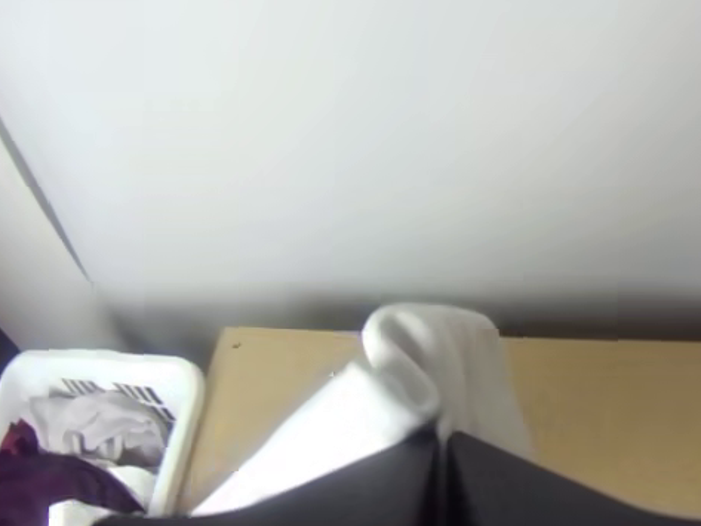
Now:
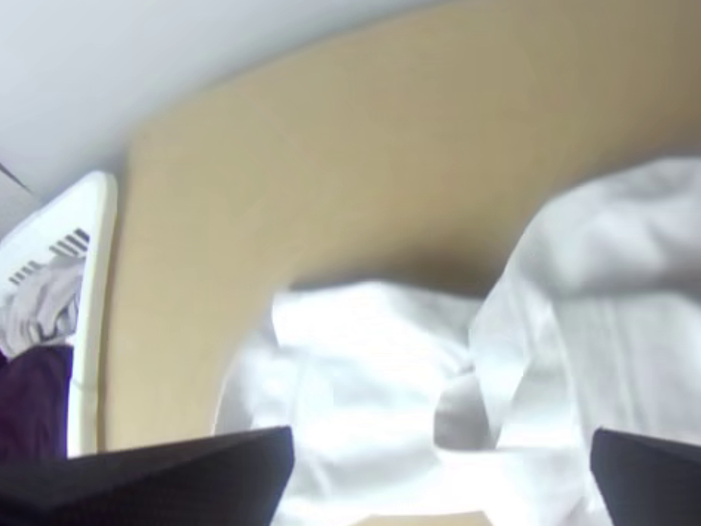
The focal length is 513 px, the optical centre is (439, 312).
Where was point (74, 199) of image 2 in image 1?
[163, 371]
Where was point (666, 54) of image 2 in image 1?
[680, 441]
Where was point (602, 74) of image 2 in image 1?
[625, 453]
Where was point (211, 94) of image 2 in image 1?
[305, 334]
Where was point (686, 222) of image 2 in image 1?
out of view
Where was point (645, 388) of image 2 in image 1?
out of view
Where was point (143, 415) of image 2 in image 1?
out of view
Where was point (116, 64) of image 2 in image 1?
[219, 239]
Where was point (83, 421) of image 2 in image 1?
out of view
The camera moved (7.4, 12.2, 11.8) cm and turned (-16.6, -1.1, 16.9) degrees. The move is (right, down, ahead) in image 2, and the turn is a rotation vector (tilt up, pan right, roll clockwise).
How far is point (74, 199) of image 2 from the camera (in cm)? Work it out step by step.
Match in image 1: (163, 371)
Lens distortion: too large to triangulate
Depth ≈ 43.1 cm
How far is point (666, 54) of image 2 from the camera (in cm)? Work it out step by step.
Match in image 1: (680, 441)
Lens distortion: too large to triangulate
Depth ≈ 33.3 cm
